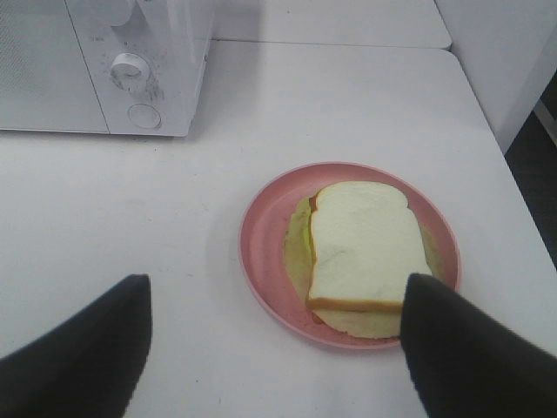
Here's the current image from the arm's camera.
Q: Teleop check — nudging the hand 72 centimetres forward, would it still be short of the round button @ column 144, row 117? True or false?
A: false
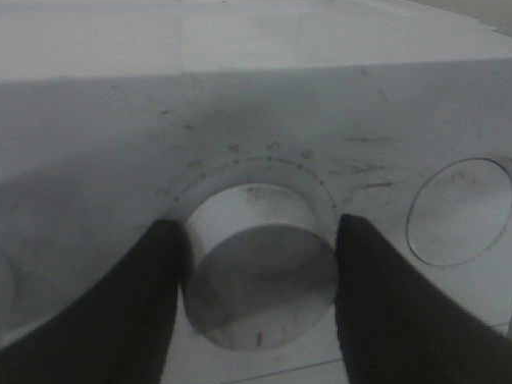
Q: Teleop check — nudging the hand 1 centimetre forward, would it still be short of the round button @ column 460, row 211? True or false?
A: true
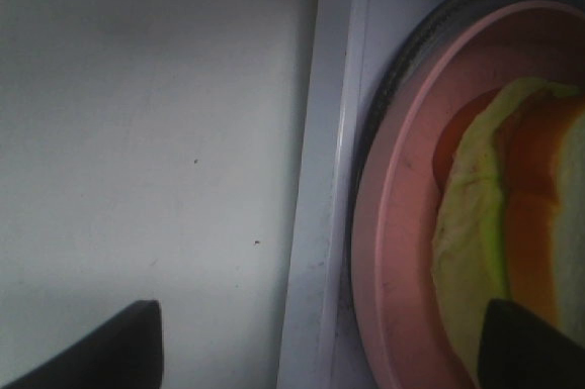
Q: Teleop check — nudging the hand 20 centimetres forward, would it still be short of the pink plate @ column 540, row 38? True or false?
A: false
